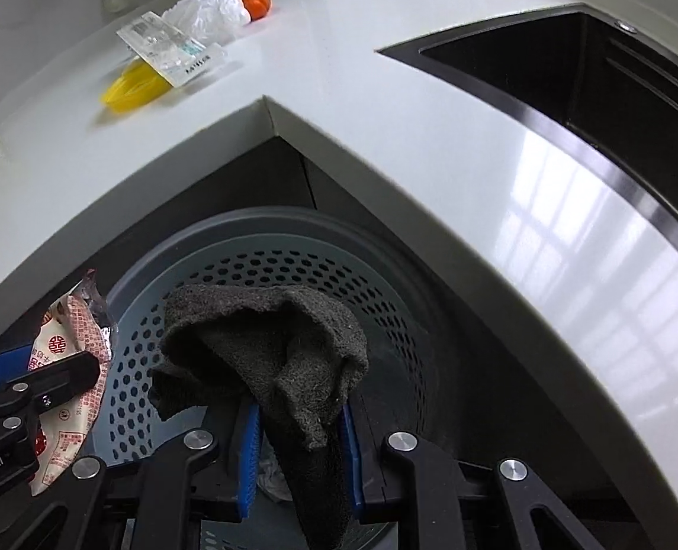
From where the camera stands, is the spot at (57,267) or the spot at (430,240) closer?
the spot at (430,240)
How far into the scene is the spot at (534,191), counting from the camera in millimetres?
150mm
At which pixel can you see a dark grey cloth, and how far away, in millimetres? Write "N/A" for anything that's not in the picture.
(273,346), 110mm
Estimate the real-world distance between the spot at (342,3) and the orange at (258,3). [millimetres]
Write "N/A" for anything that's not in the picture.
96mm
